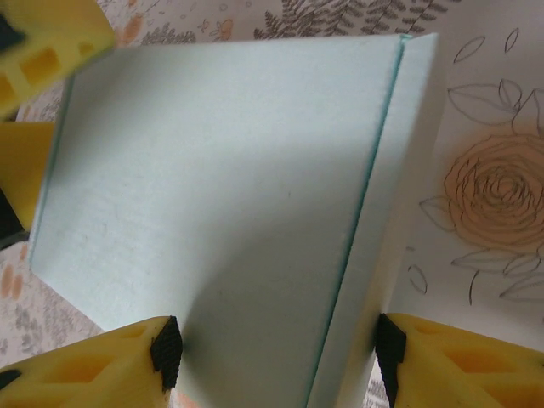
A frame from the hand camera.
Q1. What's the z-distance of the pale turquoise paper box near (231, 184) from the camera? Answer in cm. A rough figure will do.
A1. 9 cm.

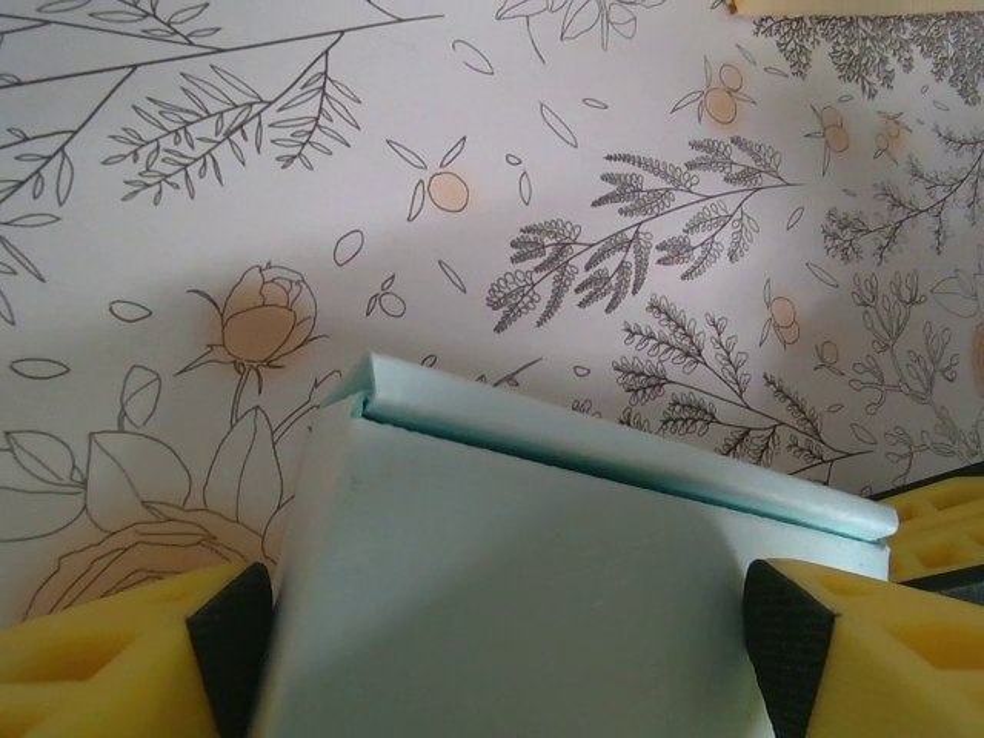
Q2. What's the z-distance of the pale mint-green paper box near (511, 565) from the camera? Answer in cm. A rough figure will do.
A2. 8 cm.

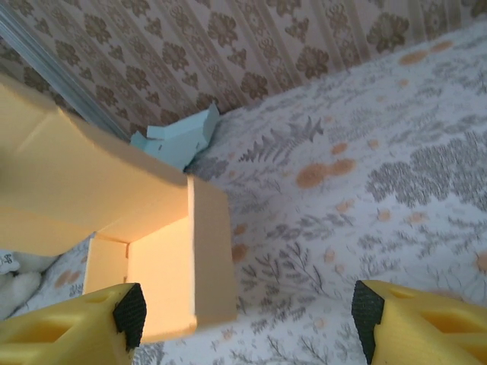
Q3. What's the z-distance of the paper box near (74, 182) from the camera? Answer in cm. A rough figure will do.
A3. 20 cm.

